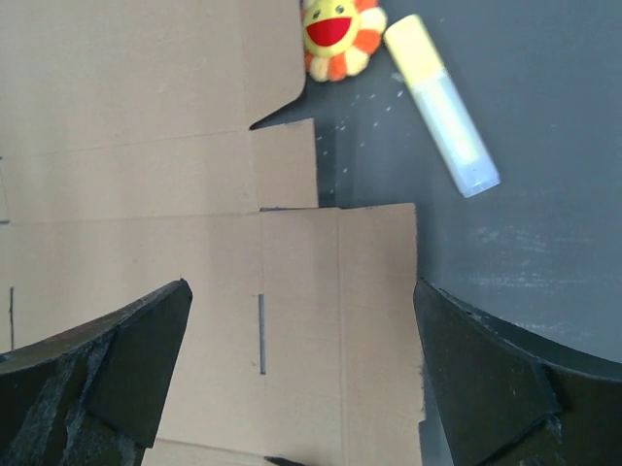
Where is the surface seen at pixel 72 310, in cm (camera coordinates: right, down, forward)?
(-21.0, 6.5, 33.2)

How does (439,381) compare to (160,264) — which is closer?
(439,381)

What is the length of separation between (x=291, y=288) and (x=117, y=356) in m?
0.183

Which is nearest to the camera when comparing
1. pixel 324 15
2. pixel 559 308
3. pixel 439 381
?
pixel 439 381

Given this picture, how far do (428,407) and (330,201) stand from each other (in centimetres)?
15.2

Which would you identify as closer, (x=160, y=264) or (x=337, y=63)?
(x=337, y=63)

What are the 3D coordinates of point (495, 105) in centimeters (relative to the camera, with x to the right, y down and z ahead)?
(11.4, -8.1, 23.4)

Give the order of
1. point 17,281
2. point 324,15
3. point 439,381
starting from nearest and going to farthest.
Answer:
1. point 439,381
2. point 324,15
3. point 17,281

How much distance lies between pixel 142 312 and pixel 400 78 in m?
0.218

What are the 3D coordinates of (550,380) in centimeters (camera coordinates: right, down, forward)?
(4.3, 2.6, 6.8)

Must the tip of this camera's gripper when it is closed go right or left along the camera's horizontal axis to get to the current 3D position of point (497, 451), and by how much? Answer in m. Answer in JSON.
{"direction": "right", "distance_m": 0.046}

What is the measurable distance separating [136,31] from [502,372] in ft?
1.169

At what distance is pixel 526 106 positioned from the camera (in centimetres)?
22.9

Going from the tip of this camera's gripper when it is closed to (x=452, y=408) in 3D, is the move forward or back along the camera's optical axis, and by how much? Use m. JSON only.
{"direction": "back", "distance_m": 0.037}

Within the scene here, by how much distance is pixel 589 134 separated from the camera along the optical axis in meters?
0.219

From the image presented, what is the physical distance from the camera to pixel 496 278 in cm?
23.4

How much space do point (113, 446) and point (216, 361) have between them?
8.08 inches

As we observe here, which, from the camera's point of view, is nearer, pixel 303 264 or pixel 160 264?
pixel 303 264

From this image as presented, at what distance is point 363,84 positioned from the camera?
257mm

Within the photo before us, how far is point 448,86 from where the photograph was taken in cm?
22.8

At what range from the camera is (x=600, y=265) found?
0.218 m

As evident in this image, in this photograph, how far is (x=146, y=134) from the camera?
1.013 ft

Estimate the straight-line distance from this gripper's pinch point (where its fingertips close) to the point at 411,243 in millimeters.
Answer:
121

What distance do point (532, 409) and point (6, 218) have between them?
1.436ft

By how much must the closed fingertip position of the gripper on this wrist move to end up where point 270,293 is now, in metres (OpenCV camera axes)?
(-0.026, 0.021, 0.128)

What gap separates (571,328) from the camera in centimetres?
22.2

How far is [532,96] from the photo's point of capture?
0.228m
